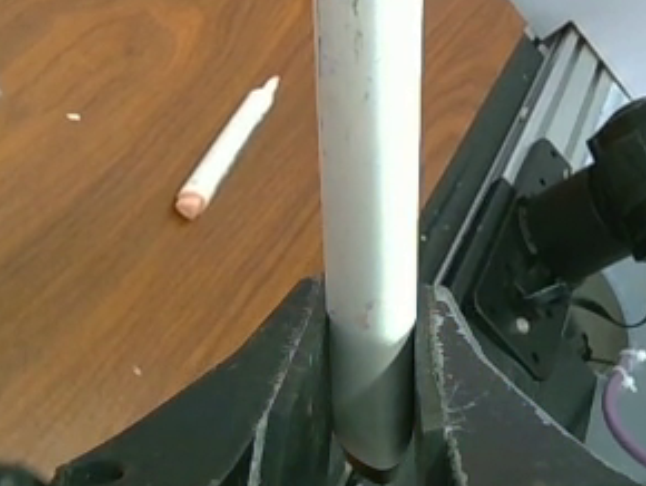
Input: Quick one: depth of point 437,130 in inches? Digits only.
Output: 22
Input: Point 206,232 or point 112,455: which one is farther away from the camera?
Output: point 206,232
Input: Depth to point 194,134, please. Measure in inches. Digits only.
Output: 16
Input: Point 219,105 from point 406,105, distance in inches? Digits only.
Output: 14
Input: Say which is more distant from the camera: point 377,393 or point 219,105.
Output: point 219,105
